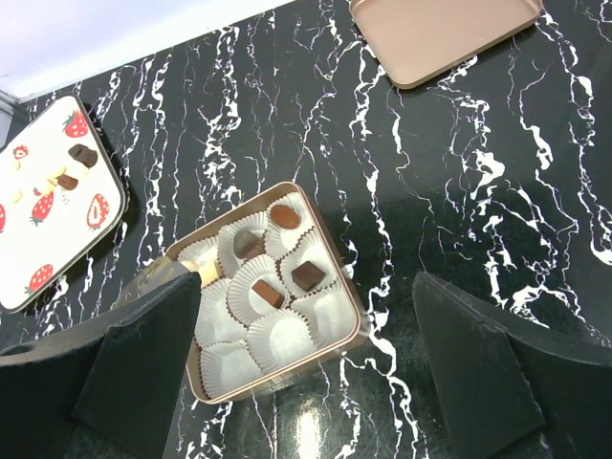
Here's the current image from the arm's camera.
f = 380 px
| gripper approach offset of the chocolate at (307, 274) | 14.8 cm. |
